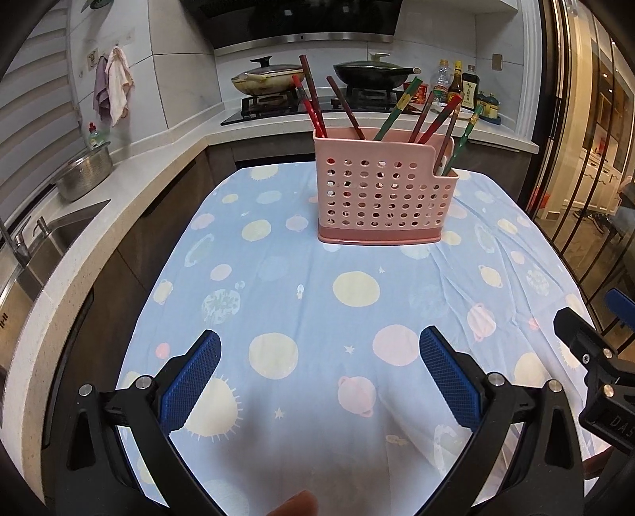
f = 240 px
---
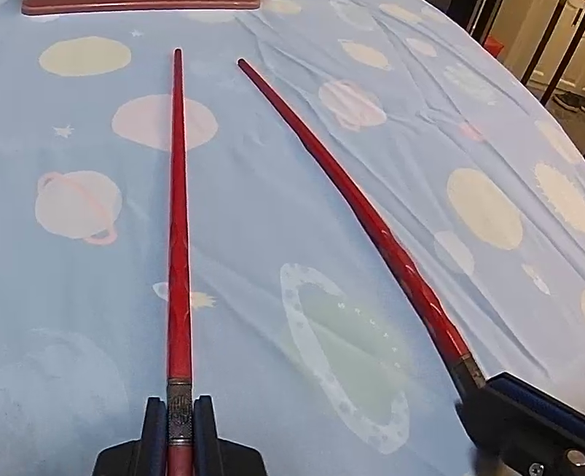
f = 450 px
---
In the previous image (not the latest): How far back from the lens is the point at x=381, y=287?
About 276 mm
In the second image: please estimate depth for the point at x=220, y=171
About 187 mm
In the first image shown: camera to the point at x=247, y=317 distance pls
About 253 mm
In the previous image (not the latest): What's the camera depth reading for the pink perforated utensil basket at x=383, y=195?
About 278 mm
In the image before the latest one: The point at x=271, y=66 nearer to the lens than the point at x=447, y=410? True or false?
False
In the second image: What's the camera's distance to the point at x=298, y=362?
About 141 mm
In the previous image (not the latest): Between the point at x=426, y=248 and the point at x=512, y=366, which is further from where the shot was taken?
The point at x=426, y=248
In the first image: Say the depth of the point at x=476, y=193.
About 430 mm
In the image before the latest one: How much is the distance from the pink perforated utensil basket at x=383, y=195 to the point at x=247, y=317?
About 210 mm
